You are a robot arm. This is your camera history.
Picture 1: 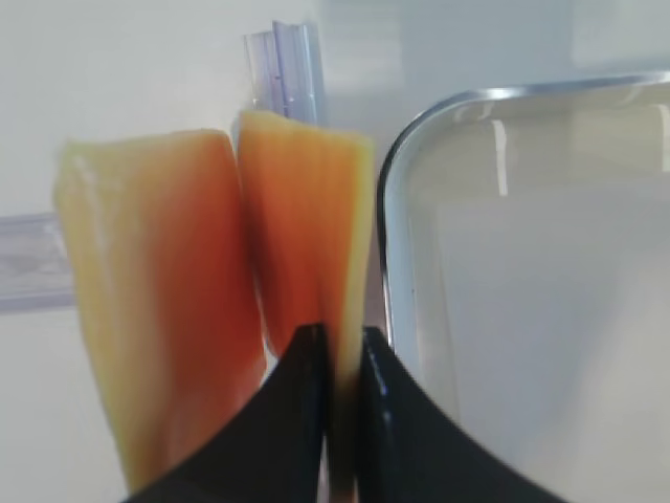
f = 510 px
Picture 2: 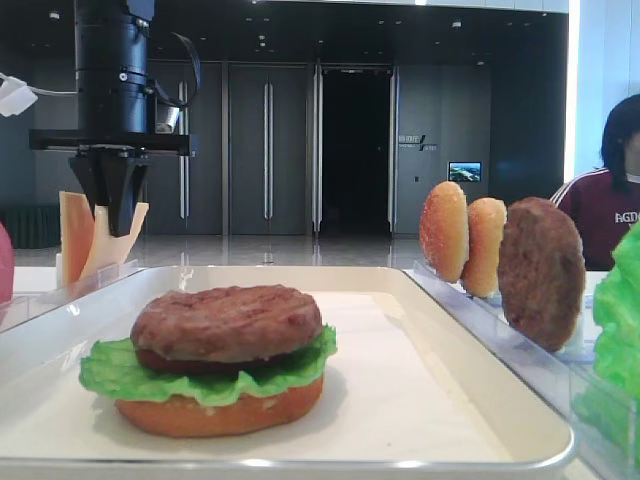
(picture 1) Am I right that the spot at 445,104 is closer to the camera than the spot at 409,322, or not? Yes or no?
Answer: Yes
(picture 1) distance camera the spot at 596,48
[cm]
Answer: 15.5 centimetres
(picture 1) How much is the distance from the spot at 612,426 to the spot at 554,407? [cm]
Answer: 2.3 centimetres
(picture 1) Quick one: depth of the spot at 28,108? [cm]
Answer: 17.0 centimetres
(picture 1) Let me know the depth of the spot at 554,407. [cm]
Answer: 19.2 centimetres
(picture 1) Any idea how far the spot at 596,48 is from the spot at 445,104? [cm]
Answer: 4.7 centimetres
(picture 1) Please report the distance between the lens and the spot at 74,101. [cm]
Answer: 16.9 centimetres
